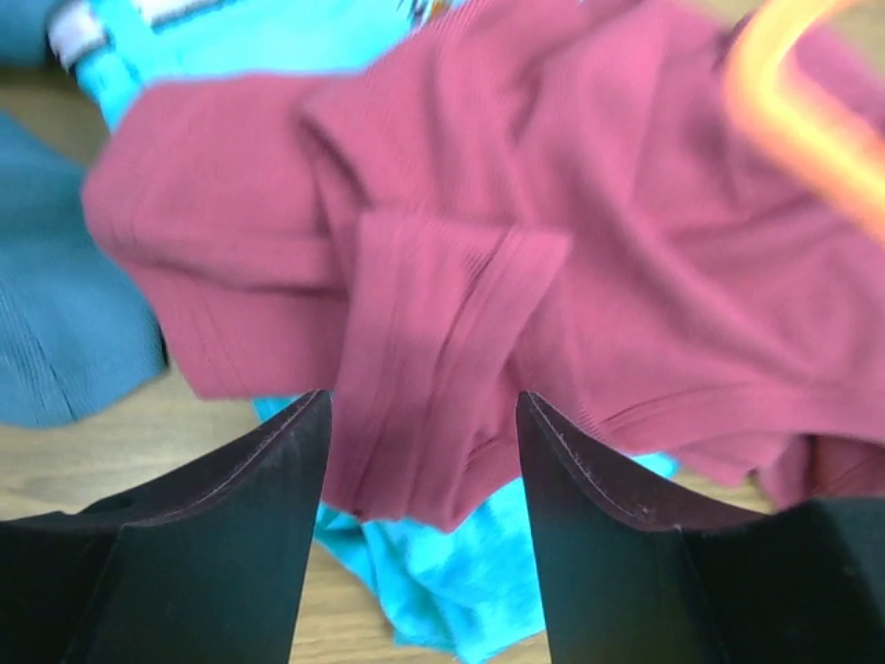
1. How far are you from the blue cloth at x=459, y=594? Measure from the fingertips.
The blue cloth at x=459, y=594 is 94 millimeters away.
